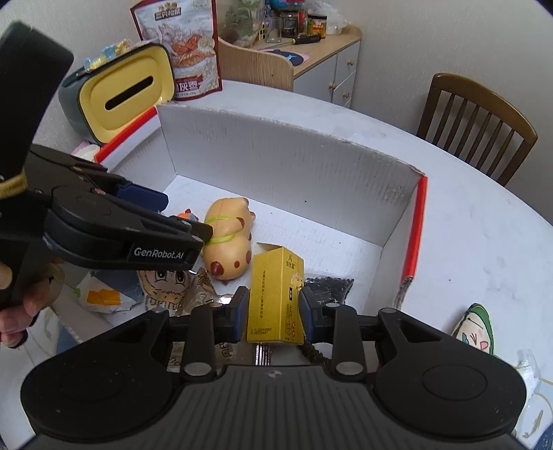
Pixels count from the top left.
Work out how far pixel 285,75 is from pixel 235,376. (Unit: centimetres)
52.0 centimetres
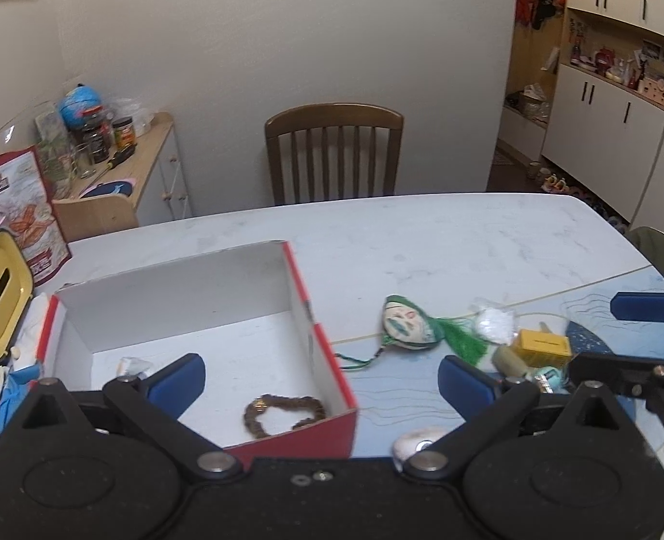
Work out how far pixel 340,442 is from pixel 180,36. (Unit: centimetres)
113.5 centimetres
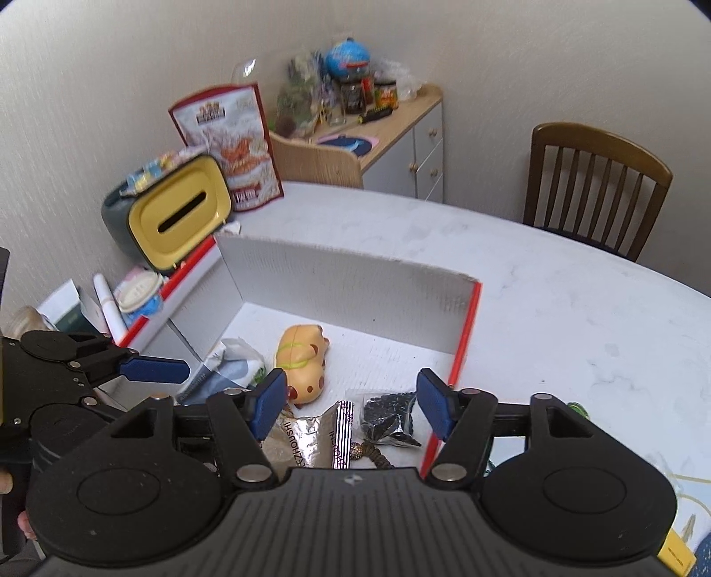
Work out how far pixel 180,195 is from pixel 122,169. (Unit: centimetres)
19.2 centimetres
